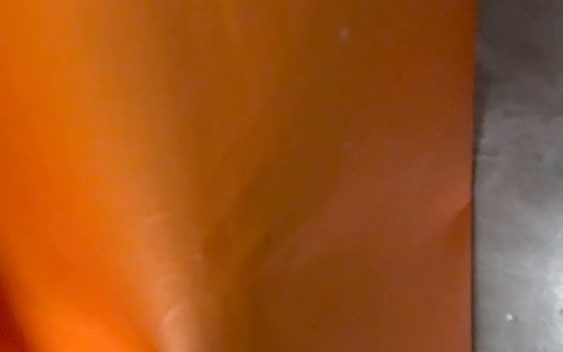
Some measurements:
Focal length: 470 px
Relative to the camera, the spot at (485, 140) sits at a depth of 95mm.
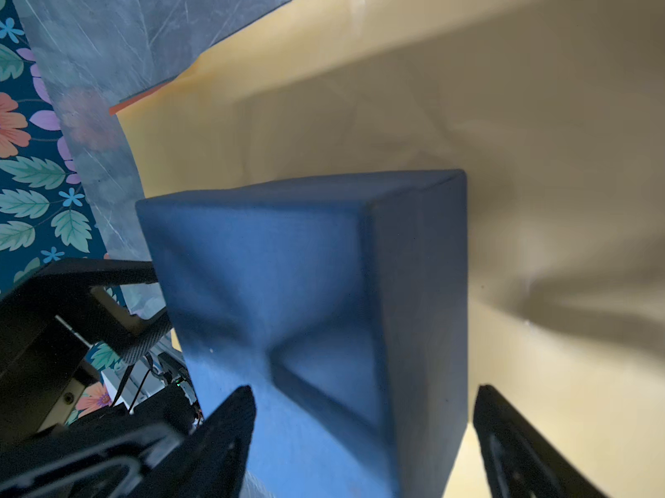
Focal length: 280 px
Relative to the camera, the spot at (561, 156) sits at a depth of 84mm.
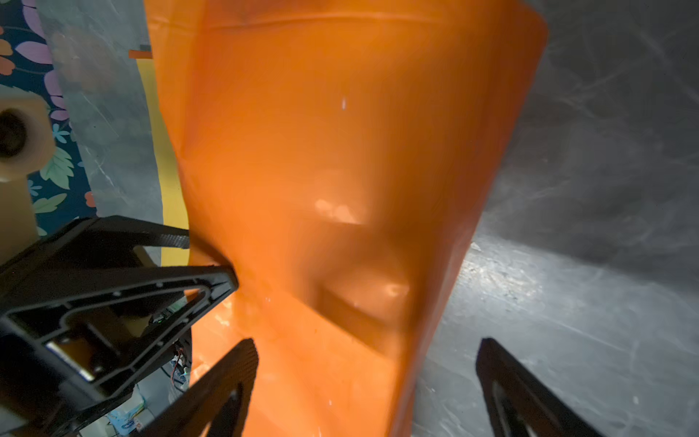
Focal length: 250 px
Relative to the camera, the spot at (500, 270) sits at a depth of 135mm.
